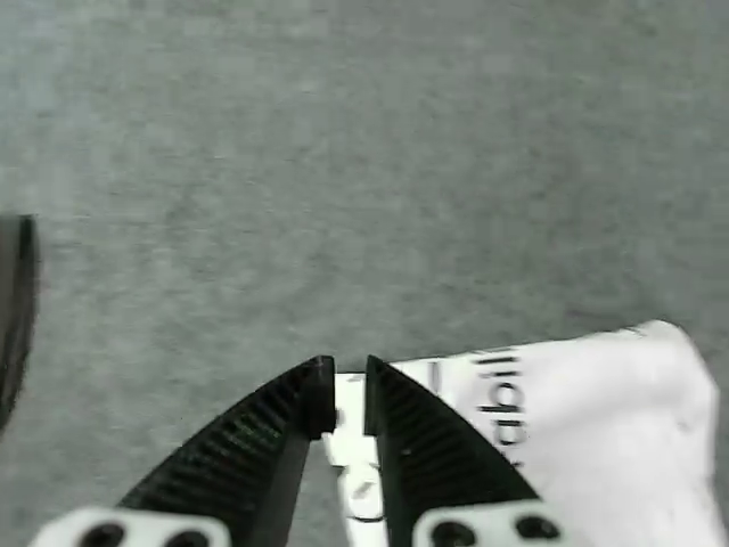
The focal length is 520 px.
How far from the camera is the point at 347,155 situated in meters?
0.265

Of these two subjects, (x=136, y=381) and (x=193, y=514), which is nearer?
(x=193, y=514)

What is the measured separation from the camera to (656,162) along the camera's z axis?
0.890 feet

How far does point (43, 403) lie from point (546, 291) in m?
0.253

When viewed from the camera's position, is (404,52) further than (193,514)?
Yes

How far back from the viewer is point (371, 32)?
269mm

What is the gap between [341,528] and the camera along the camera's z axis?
25.4 centimetres

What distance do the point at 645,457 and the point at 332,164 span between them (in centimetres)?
21.6

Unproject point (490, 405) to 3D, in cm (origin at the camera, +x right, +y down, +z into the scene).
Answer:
(6.8, 6.7, 25.6)

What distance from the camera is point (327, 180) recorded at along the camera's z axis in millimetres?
264

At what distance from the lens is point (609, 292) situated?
0.873ft

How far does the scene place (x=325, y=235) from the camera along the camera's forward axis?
0.262 m

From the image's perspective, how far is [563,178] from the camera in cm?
26.9

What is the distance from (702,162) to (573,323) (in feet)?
0.360

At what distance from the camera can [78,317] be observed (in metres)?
0.255

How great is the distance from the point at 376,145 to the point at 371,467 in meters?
0.159

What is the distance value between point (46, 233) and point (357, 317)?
0.159 metres

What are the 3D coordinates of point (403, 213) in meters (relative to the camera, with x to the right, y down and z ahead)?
(0.026, -0.028, 0.264)

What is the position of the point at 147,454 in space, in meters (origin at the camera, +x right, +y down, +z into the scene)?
(-0.099, 0.089, 0.252)

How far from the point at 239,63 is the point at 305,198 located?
77 mm
